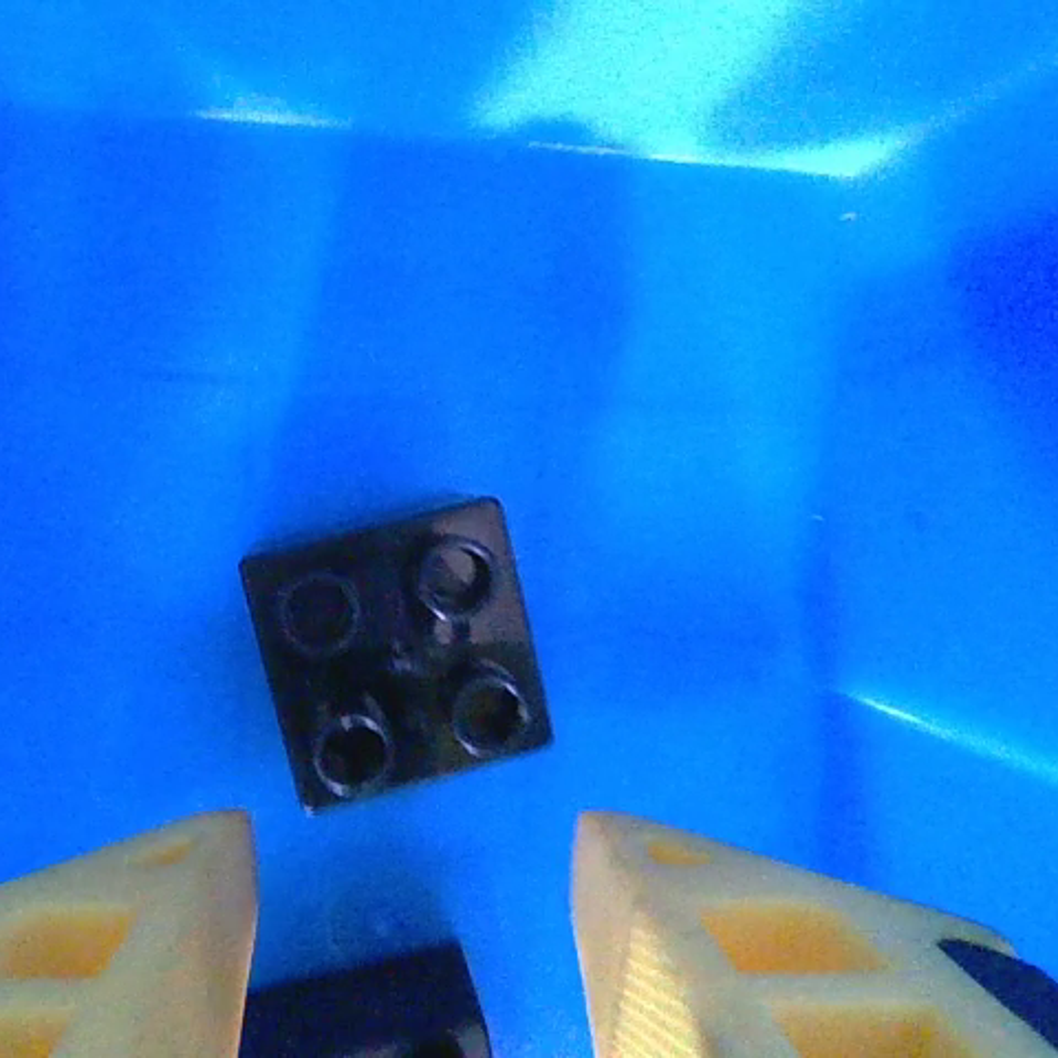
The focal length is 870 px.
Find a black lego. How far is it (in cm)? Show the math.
Pixel: (397, 651)
Edge pixels: (270, 686), (528, 618)
Size in pixels = √((528 − 270)² + (686 − 618)²) = 267 px
Physical size ≈ 3.1 cm
Depth = focal length × physical size / size in pixels = 870 × 3.1 / 267 = 10.1 cm
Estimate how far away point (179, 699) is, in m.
0.12
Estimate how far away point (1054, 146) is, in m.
0.09
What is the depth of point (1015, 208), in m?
0.09
